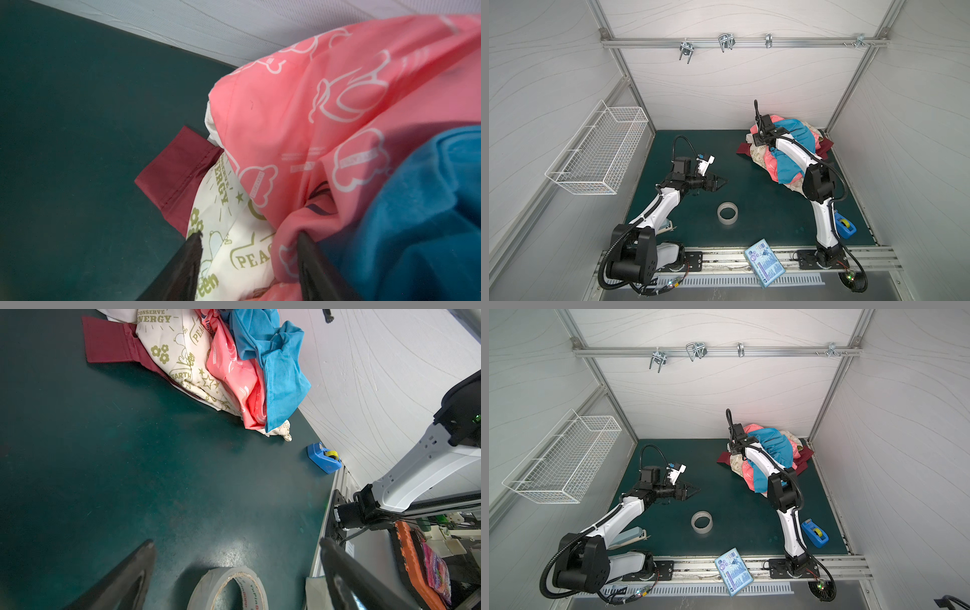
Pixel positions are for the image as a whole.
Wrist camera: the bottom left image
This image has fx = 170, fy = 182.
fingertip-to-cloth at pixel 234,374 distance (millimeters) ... 286
